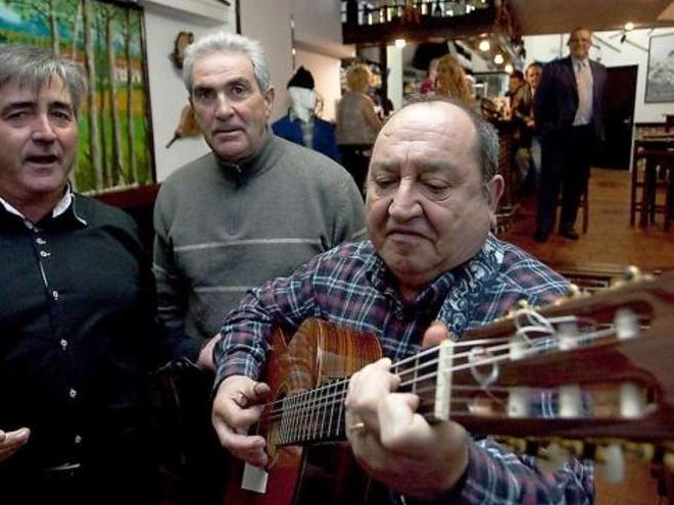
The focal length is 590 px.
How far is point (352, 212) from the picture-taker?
182cm

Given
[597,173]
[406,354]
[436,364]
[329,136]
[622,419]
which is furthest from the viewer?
[597,173]

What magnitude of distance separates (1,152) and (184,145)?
2389mm

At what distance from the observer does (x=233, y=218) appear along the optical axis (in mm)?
1791

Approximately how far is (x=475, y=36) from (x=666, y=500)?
797 cm

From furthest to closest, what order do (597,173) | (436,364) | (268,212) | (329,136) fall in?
(597,173) → (329,136) → (268,212) → (436,364)

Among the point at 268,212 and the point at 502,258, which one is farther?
the point at 268,212

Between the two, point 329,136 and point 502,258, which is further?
point 329,136

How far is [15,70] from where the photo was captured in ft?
4.09

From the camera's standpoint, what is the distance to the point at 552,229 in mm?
5989

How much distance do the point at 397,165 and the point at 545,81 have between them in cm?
465

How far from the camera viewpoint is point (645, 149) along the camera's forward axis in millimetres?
6163

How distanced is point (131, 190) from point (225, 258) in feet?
5.05

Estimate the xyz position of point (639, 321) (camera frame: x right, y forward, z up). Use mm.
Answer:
(282, 544, -65)

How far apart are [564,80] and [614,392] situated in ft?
16.7

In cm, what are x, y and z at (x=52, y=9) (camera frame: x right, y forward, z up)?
(-121, 251, 103)

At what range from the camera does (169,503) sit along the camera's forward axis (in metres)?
2.38

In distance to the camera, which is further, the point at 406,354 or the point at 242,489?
the point at 242,489

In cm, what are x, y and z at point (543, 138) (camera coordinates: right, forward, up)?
(188, 532, 104)

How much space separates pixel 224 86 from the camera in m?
1.76

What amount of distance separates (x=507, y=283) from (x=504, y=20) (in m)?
8.82

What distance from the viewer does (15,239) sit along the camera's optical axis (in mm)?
1286

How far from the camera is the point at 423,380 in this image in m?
0.71
